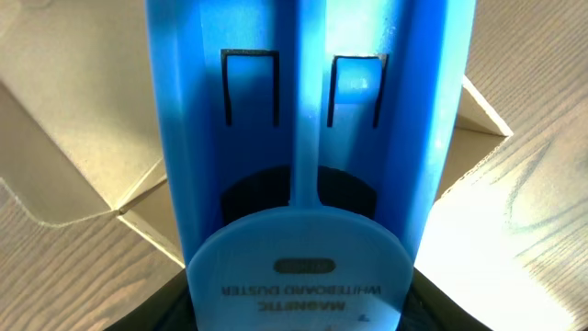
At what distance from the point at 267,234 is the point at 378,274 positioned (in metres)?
0.027

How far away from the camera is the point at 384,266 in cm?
6.6

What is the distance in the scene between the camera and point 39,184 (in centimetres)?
14.9

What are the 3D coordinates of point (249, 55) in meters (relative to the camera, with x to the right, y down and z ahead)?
(-0.010, -0.023, 0.062)

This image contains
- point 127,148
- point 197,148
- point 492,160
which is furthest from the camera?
point 492,160

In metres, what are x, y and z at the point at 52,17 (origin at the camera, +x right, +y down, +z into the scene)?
(-0.140, -0.085, 0.170)

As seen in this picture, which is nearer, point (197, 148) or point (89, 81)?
point (197, 148)

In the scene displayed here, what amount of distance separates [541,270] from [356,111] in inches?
13.87

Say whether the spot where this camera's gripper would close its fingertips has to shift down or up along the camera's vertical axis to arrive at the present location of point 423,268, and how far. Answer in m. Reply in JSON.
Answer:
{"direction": "down", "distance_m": 0.068}

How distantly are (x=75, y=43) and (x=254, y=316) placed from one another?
18.4 centimetres

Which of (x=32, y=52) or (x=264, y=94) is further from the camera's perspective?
(x=32, y=52)

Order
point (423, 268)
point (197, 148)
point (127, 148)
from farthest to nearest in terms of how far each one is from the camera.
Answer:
point (423, 268), point (127, 148), point (197, 148)

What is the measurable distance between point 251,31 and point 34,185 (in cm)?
15.3

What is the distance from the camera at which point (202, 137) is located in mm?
64

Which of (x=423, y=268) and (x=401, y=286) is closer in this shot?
(x=401, y=286)

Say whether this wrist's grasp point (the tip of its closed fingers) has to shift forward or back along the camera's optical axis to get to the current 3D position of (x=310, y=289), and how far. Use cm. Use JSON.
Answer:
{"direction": "back", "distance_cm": 2.8}

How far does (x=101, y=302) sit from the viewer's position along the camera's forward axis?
0.968 feet

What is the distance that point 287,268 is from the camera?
64 millimetres

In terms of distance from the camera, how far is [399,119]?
67 mm

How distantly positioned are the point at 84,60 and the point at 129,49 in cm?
3.0

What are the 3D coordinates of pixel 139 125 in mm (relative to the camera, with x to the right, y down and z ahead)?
(-87, -22, 164)

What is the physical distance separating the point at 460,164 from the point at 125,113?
0.194m

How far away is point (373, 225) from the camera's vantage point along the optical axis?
62 mm

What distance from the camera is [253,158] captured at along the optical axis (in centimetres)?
7.1

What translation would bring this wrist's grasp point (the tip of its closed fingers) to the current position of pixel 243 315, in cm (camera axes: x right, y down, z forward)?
(-1.1, 0.1, -2.6)

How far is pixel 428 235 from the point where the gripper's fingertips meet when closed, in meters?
0.235

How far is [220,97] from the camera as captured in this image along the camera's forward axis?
0.065m
